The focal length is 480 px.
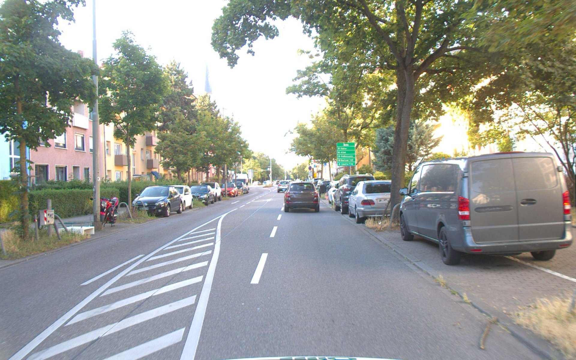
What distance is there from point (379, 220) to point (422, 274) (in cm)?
771

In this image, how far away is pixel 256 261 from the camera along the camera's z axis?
9.26 m

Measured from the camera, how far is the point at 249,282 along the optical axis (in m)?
7.35

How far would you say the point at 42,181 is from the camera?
36.1 metres

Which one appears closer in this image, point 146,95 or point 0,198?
point 0,198

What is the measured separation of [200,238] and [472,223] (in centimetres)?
787

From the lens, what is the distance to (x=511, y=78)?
1342 centimetres

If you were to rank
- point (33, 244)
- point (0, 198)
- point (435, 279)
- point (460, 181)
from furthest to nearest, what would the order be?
point (0, 198), point (33, 244), point (460, 181), point (435, 279)

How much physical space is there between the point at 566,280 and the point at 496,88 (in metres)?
7.67

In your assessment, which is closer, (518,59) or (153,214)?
(518,59)

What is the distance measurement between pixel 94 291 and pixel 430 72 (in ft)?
41.4

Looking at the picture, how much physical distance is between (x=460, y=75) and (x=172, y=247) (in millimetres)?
9683

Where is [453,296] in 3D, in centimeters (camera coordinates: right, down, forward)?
(212, 150, 639)

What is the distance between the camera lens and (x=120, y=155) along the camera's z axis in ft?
170

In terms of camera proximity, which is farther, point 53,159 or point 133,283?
point 53,159

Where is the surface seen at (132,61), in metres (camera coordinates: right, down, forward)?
(-6.91, -4.75, 20.89)

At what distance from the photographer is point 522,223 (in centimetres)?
776

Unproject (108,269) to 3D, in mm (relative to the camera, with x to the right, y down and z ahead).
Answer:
(-3452, 1652, 9075)

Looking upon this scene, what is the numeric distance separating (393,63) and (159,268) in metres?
11.0

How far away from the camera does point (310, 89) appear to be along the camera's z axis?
86.0 feet

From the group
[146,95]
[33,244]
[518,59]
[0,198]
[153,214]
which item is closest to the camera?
[518,59]

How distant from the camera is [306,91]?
26266 mm

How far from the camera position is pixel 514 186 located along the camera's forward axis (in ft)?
25.6
